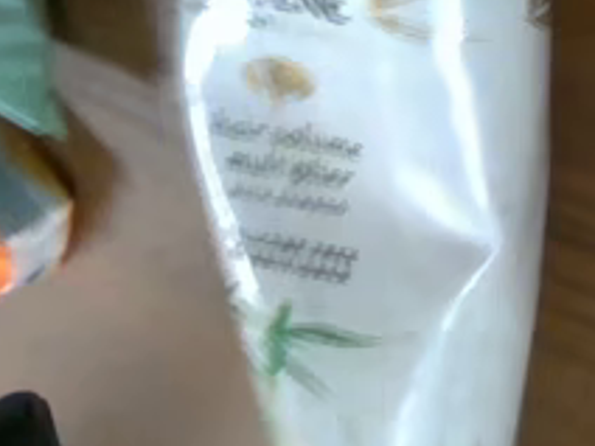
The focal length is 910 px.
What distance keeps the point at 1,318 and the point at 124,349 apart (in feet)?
0.275

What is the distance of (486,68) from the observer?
122 millimetres

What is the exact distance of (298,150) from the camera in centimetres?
13.9

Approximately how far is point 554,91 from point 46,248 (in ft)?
0.627

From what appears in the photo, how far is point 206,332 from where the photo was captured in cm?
29.0

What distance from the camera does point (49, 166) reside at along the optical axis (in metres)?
0.298

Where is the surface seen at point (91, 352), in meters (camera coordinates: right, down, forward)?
(-0.070, 0.044, 0.356)

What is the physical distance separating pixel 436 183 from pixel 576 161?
1.66 inches

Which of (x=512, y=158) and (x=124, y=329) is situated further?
(x=124, y=329)

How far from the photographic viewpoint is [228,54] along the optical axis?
13.7 centimetres

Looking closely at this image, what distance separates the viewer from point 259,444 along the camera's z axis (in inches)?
12.05

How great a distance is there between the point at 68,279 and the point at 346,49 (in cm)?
22.8

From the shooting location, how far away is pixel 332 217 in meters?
0.142

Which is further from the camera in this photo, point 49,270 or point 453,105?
point 49,270

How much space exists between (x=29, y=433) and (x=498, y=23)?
0.237 ft

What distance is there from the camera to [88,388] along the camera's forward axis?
376 mm

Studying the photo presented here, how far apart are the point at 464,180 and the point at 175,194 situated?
14.2 cm

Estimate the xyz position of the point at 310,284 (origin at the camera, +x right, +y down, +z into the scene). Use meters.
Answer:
(0.003, 0.010, 0.150)

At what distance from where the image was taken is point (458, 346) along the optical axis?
0.479ft

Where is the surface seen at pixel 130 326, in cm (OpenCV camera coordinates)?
(-5.2, 3.3, 32.4)
